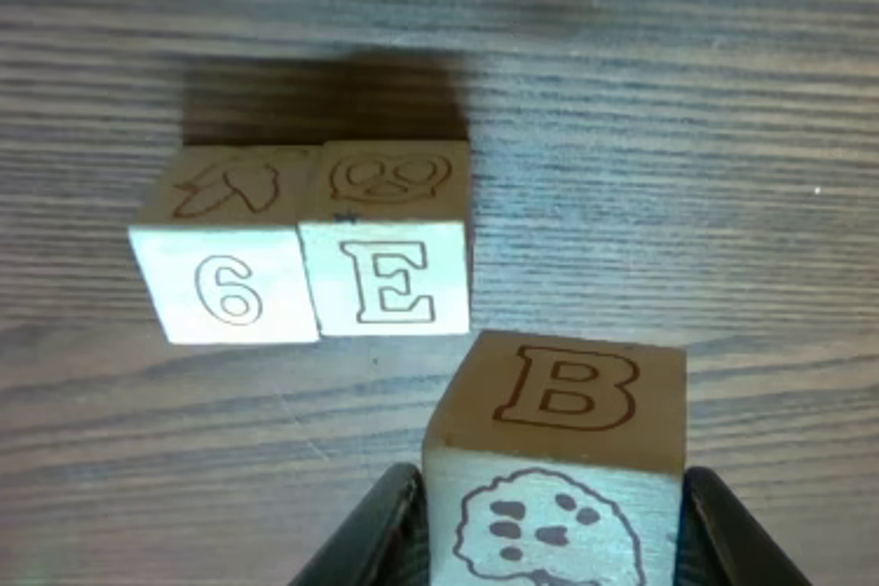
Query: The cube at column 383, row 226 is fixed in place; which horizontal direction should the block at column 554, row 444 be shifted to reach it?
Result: left
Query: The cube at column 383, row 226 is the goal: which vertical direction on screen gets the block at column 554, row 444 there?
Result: up
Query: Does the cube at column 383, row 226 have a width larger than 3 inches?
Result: No.
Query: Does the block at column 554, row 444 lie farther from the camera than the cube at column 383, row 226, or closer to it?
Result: closer
